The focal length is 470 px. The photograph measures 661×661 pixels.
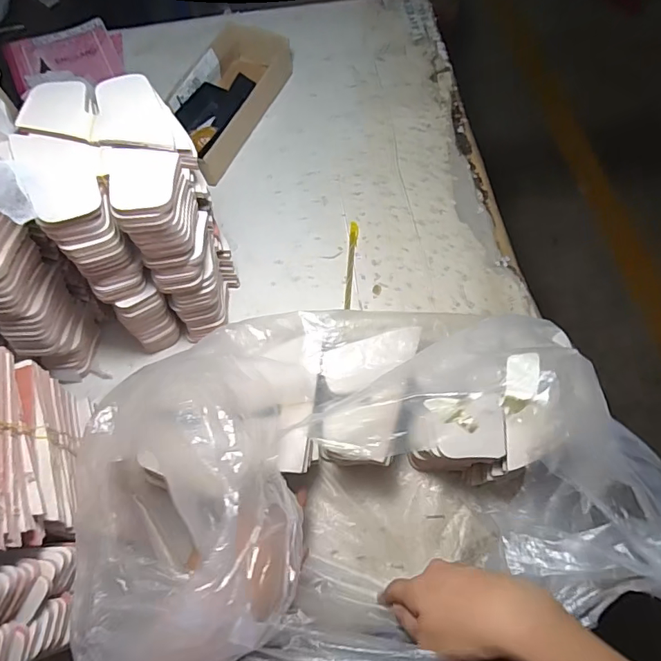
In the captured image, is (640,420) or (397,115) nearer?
(397,115)

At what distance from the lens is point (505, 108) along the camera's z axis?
209.5 cm

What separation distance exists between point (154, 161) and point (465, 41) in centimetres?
151.0

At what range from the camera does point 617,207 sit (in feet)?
5.826

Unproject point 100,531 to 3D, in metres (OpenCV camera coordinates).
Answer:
(-0.169, 0.148, 0.343)

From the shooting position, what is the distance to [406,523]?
522mm

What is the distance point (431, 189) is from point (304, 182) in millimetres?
193

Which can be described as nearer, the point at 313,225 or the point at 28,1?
the point at 313,225

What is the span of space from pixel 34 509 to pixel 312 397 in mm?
260

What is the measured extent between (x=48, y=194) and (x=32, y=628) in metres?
0.341

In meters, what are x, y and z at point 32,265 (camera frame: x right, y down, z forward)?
(-0.296, -0.064, 0.462)

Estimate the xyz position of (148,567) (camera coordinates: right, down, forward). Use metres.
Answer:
(-0.110, 0.143, 0.282)

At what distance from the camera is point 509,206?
1.573 meters

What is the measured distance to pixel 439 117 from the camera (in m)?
0.761

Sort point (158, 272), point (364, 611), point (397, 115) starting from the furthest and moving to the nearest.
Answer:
point (397, 115) → point (158, 272) → point (364, 611)

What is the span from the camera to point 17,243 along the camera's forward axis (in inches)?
17.10

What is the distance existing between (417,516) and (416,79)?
70.3 cm

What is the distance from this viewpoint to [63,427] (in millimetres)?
453

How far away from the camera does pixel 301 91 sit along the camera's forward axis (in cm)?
79.5

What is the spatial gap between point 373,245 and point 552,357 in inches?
13.61

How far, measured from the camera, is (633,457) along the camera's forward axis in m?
0.351

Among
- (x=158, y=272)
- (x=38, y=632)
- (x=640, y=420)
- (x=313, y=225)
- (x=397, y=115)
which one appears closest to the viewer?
(x=38, y=632)

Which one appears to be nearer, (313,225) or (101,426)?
(101,426)
